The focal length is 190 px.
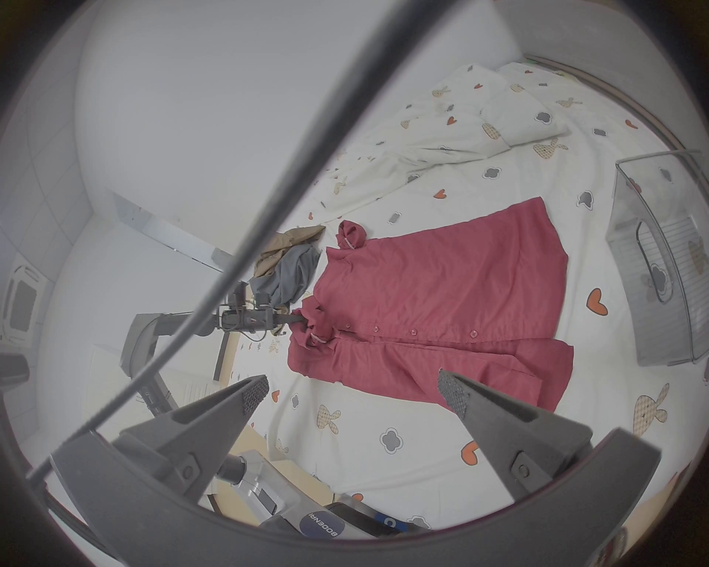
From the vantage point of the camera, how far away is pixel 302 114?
788 millimetres

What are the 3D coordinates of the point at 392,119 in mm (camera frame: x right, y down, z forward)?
(175, -744, 690)

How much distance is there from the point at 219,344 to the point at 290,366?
2948 millimetres

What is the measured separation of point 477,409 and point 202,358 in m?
3.359

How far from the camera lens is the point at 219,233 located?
168.8 centimetres

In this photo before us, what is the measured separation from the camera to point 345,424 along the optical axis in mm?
362

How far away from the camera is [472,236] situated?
0.331 metres

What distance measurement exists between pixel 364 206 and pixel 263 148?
33.87 inches

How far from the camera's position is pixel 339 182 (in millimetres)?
729

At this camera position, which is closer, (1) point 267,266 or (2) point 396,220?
(2) point 396,220

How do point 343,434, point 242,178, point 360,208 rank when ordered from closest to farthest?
point 343,434 < point 360,208 < point 242,178

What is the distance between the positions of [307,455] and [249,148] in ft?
4.959

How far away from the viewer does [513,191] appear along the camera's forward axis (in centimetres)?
30.0

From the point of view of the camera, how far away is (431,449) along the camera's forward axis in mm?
235

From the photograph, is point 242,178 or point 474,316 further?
point 242,178

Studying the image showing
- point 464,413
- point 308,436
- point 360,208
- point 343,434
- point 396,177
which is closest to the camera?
point 464,413

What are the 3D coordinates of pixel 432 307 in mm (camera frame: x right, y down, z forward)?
(147, 44, 340)

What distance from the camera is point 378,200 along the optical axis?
0.629 m

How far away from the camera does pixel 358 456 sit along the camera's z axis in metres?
0.308

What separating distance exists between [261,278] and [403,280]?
1.751 feet

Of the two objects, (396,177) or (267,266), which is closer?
(396,177)

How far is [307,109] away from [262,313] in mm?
1034

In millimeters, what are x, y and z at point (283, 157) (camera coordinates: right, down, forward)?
(-443, -789, 1017)
